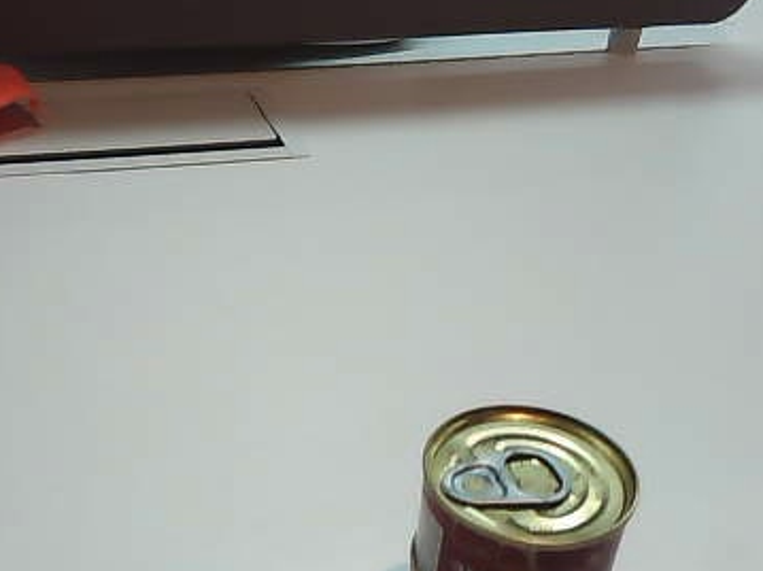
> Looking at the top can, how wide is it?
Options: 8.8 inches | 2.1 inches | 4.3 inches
2.1 inches
